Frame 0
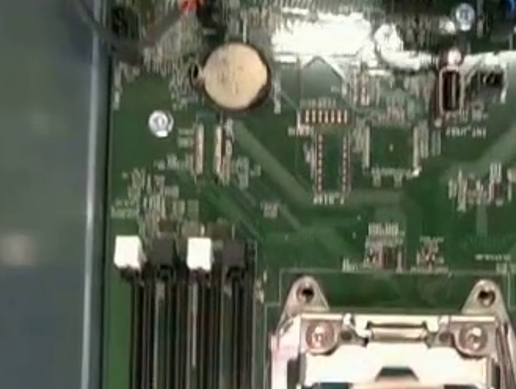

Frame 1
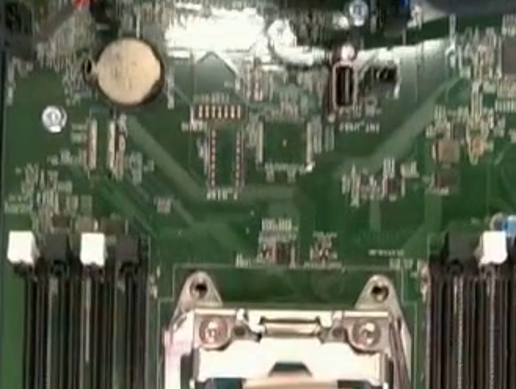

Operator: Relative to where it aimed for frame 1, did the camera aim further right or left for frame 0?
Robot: Left.
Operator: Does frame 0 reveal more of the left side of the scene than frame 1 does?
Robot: Yes.
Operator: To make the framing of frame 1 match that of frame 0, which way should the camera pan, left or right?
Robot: Left.
